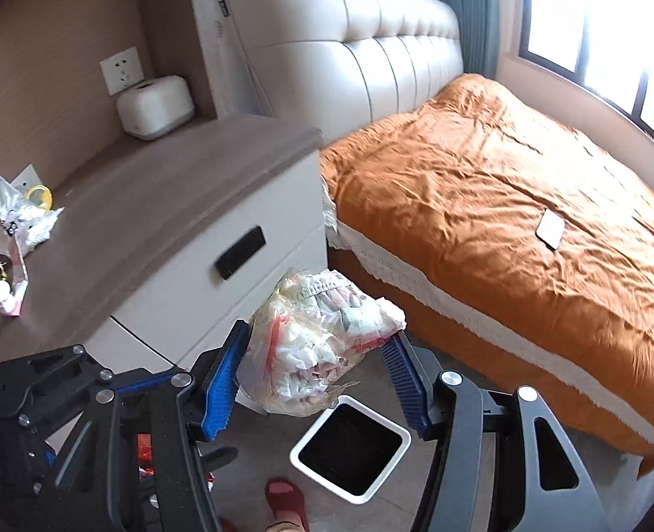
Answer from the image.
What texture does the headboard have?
Smooth, padded vertical panels
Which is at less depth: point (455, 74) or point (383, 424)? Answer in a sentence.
In the comparison between point (455, 74) and point (383, 424), the closer to the camera is point (383, 424).
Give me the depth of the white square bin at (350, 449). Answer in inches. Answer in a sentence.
Along the camera's viewing axis, the white square bin at (350, 449) is 20.5 in out.
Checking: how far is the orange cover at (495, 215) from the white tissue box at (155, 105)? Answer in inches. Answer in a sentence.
The vector from the orange cover at (495, 215) to the white tissue box at (155, 105) has a length of 30.8 in.
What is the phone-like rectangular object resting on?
It is resting on the orange bed cover.
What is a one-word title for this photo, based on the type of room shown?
Bedroom
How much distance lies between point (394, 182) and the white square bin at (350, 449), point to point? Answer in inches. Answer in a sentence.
The segment joining point (394, 182) and the white square bin at (350, 449) has a length of 25.8 in.
